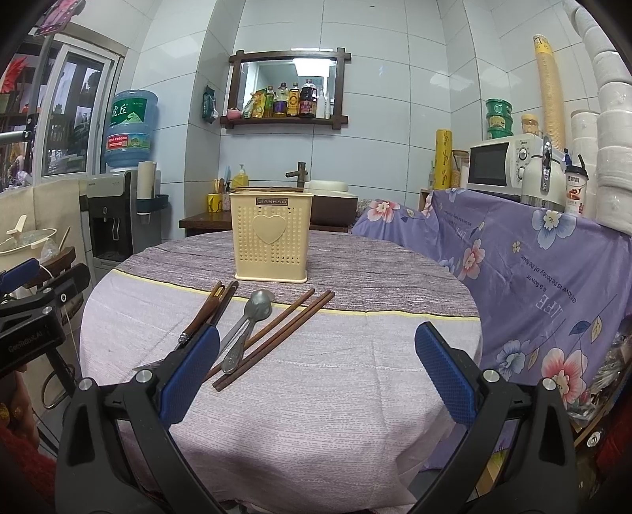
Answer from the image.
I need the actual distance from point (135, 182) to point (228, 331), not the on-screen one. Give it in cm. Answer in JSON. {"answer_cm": 99}
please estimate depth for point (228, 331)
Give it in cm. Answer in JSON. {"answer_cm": 28}
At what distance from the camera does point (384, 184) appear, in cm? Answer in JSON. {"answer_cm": 143}
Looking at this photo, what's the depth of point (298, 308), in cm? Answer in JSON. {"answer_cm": 35}
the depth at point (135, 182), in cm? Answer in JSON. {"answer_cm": 83}
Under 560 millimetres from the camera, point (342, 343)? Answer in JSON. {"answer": true}
